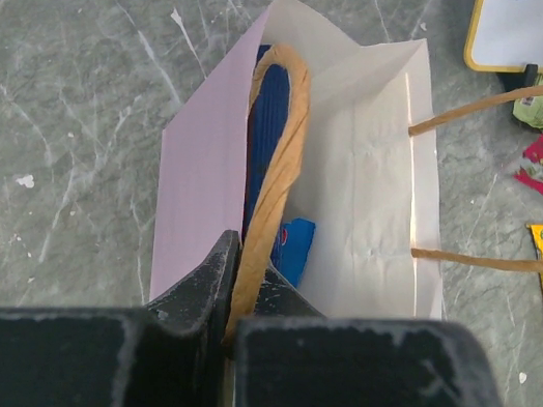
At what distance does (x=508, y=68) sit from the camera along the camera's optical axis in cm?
43.8

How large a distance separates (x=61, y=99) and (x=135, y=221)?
0.127 meters

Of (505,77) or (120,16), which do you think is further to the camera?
(505,77)

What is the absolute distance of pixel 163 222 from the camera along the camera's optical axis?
1.048 ft

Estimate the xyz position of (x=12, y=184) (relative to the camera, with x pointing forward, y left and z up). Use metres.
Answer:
(0.332, 0.217, 0.016)

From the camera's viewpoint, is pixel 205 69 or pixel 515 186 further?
pixel 515 186

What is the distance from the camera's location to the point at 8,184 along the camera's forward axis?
1.086 ft

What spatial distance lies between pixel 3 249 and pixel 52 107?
0.128 m

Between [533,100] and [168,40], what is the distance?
1.305 ft

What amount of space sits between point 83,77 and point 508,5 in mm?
424

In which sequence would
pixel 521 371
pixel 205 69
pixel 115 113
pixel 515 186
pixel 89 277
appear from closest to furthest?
pixel 89 277 < pixel 115 113 < pixel 205 69 < pixel 521 371 < pixel 515 186

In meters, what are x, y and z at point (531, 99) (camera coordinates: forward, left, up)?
(0.452, -0.288, 0.115)

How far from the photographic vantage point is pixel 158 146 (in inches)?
14.40

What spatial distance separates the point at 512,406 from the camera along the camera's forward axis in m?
0.404

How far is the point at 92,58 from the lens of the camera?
36.5 cm

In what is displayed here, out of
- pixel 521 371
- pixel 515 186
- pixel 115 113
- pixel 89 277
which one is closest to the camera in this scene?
pixel 89 277

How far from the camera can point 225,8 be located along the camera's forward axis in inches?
15.91

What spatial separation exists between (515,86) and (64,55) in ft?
1.548

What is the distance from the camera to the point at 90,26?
1.210ft

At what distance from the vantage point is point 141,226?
351 millimetres

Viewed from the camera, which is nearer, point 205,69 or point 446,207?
point 205,69

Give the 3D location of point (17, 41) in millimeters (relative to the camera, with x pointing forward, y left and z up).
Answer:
(351, 229, 145)

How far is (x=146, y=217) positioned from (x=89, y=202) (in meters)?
0.050
